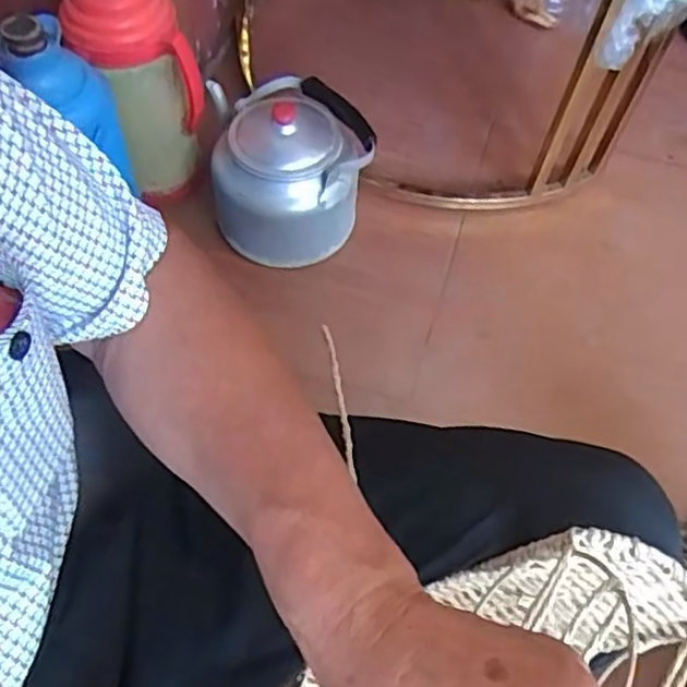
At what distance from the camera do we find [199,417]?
1.160ft

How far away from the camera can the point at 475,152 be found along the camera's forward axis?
1306 millimetres

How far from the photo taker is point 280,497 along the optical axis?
317mm

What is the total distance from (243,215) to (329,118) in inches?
7.22

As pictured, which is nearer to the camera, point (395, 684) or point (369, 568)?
point (395, 684)

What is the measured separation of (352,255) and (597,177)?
43.5 cm

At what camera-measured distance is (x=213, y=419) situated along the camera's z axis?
1.150ft

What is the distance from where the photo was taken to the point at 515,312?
1.09 m

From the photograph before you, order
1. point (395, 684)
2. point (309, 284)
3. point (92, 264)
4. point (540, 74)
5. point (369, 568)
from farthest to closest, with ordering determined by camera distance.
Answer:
point (540, 74) > point (309, 284) > point (92, 264) > point (369, 568) > point (395, 684)

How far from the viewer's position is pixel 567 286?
1138 millimetres

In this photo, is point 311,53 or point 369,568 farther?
point 311,53

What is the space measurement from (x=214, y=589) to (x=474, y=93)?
1.16 meters

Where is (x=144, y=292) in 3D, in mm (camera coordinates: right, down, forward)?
(-101, -26, 370)

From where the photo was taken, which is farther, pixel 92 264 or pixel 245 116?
pixel 245 116

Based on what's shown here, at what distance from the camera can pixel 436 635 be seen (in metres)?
0.28

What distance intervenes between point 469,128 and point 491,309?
1.371 feet

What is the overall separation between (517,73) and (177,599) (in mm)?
1208

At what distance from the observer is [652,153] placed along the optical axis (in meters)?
1.24

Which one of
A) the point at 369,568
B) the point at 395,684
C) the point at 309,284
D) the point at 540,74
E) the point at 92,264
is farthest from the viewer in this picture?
the point at 540,74

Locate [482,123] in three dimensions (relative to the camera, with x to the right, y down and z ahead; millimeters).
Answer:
(252, -398, 1328)

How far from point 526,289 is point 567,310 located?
2.73 inches

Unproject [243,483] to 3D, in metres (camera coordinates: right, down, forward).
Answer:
(-0.045, 0.062, 0.327)

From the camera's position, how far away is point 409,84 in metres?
1.40
